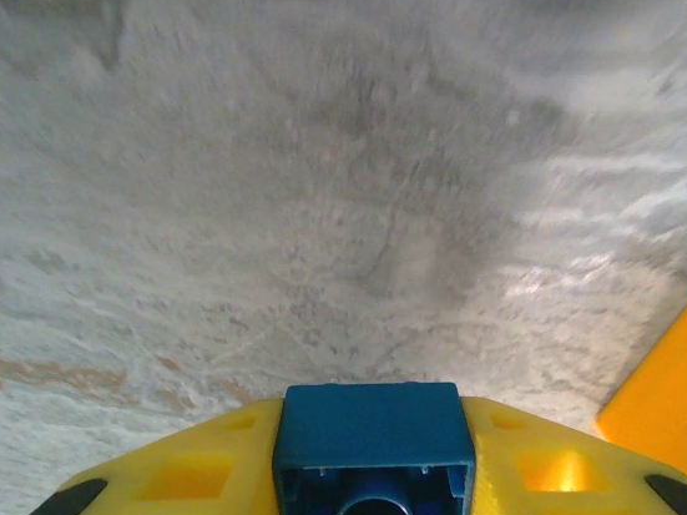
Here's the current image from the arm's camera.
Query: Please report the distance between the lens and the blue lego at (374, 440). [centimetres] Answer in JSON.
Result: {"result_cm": 7.7}
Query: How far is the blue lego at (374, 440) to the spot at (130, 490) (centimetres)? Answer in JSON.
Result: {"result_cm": 3.5}
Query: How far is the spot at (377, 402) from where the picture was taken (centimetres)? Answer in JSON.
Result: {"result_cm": 8.3}
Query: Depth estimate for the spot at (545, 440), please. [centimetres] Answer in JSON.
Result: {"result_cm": 7.1}
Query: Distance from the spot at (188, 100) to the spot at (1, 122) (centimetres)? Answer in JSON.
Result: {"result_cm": 3.6}
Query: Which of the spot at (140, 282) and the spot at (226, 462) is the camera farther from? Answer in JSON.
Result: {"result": "spot at (140, 282)"}
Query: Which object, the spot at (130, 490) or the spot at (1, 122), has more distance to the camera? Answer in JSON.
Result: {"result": "spot at (1, 122)"}
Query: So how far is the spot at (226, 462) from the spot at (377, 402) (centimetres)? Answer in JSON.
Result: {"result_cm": 2.6}
